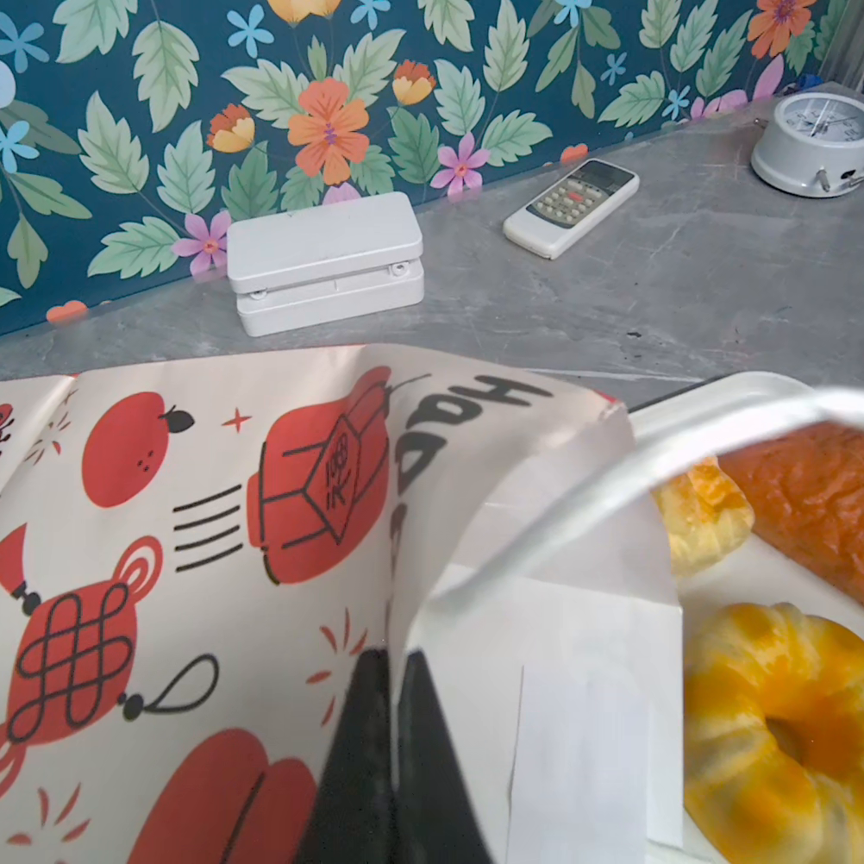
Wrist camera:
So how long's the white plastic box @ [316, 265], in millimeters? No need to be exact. 135 millimetres.
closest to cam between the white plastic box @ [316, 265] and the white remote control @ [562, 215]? The white plastic box.
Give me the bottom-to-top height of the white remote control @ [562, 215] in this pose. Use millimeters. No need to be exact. 18 millimetres.
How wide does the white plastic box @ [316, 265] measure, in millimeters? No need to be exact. 82 millimetres.
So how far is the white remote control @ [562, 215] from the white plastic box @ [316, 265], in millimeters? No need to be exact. 214 millimetres.
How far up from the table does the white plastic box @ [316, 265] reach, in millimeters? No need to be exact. 55 millimetres.
